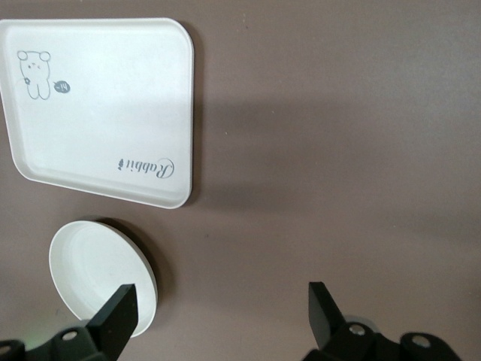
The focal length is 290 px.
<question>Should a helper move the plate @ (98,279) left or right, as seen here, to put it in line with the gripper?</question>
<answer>right</answer>
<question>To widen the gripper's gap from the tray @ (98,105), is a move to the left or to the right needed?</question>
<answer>right</answer>
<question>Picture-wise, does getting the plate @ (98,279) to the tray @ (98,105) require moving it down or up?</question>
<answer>up</answer>
